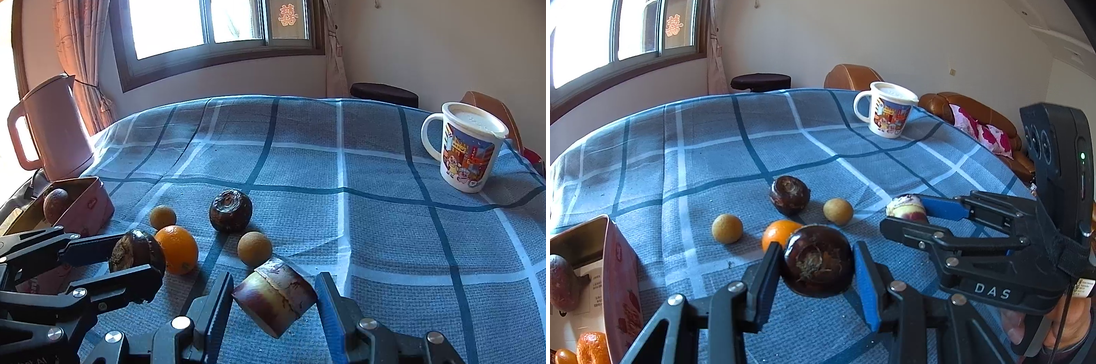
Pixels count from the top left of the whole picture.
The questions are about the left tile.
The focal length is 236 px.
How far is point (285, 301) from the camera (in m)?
0.10
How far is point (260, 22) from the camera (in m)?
1.34
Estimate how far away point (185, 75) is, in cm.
111.3
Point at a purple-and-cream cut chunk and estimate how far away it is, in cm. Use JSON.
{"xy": [275, 304], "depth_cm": 9.9}
